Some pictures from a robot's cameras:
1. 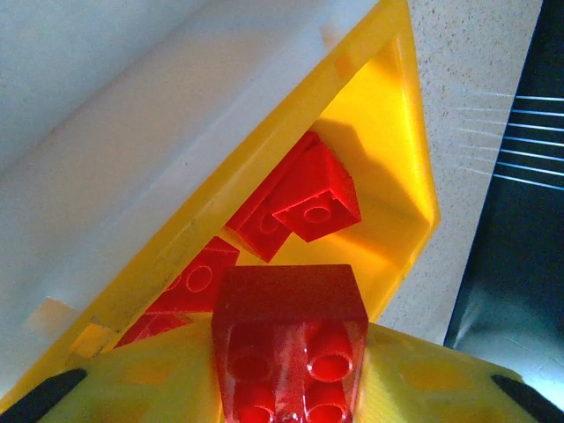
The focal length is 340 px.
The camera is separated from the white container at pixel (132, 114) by four inches.
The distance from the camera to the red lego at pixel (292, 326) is three inches.
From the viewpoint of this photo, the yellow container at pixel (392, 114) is five inches away.
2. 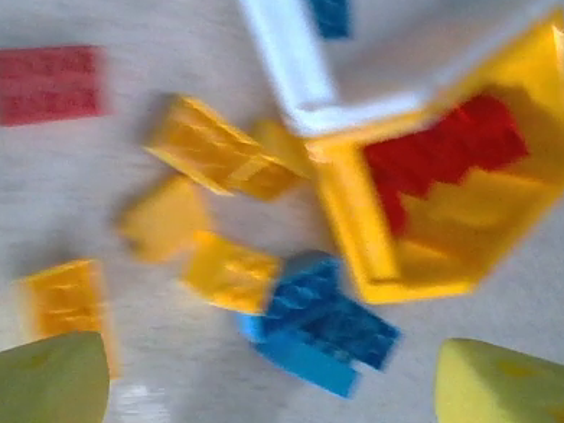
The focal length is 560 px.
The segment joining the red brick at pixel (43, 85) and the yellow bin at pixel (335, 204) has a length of seven inches.
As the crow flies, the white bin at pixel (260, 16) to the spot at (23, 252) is six inches.
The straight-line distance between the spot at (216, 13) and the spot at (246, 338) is eight inches.
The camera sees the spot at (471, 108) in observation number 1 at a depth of fourteen inches.
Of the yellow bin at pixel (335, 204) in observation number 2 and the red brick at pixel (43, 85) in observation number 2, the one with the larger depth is the yellow bin.
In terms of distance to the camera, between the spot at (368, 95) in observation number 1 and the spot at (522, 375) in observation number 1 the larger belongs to the spot at (522, 375) in observation number 1.
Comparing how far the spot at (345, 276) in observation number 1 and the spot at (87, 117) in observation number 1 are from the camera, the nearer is the spot at (345, 276) in observation number 1.
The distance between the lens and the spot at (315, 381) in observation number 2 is thirteen inches.
